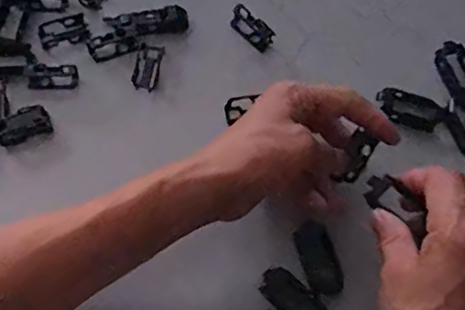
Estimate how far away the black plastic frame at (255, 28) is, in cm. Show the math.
Edges: (233, 9), (272, 43)
Real size ≈ 4.2 cm
Size in pixels = √((272 - 233)² + (43 - 9)²) = 52 px
Focal length ≈ 540 px
Depth = focal length × real size / size in pixels = 540 × 4.2 / 52 = 43.6 cm
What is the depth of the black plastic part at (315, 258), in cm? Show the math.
Edges: (305, 221), (333, 295)
Real size ≈ 5.4 cm
Size in pixels = √((333 - 305)² + (295 - 221)²) = 79 px
Depth = focal length × real size / size in pixels = 540 × 5.4 / 79 = 36.9 cm
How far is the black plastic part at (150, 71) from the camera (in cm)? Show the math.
Edges: (152, 46), (142, 88)
Real size ≈ 3.5 cm
Size in pixels = √((152 - 142)² + (88 - 46)²) = 43 px
Depth = focal length × real size / size in pixels = 540 × 3.5 / 43 = 44.0 cm
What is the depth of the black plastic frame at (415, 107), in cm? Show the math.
Edges: (375, 98), (443, 119)
Real size ≈ 5.4 cm
Size in pixels = √((443 - 375)² + (119 - 98)²) = 71 px
Depth = focal length × real size / size in pixels = 540 × 5.4 / 71 = 41.1 cm
